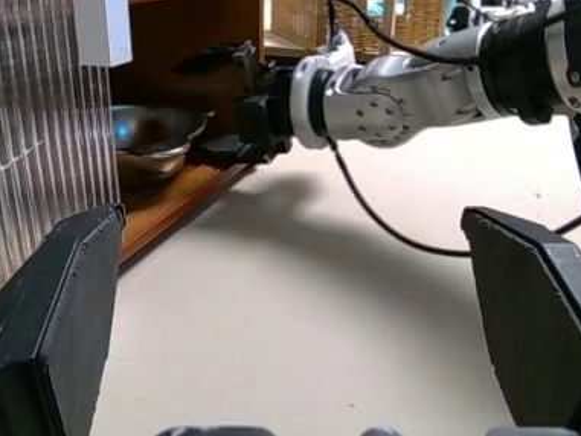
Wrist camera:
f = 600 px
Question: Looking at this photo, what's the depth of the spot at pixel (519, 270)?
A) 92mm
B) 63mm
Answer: A)

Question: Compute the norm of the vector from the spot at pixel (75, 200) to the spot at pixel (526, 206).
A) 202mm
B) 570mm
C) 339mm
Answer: C)

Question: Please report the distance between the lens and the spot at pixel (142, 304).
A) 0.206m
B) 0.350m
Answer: B)

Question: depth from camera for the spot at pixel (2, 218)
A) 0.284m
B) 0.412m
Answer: A)

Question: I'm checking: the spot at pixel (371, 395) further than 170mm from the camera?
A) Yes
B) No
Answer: A)

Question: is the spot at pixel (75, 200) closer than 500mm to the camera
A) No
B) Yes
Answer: B)

